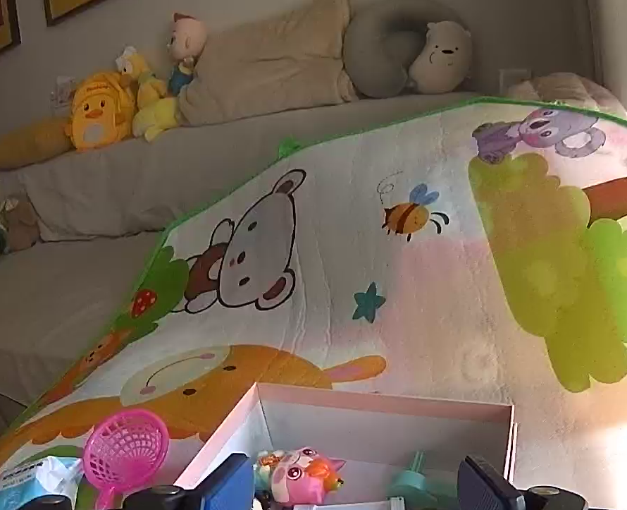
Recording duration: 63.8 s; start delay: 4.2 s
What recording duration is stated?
The stated recording duration is 63.8 s.

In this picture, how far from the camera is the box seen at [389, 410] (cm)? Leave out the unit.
34.8

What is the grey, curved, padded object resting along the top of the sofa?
It is a U-shaped neck pillow.

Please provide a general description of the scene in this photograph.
The photograph shows a domestic room with a grey sofa, on which several plush toys and cushions are arranged. A mat printed with cartoon animals stretches across the view in front of the sofa. In the foreground, an open box containing small colourful items lies near the dark tips of a gripper.

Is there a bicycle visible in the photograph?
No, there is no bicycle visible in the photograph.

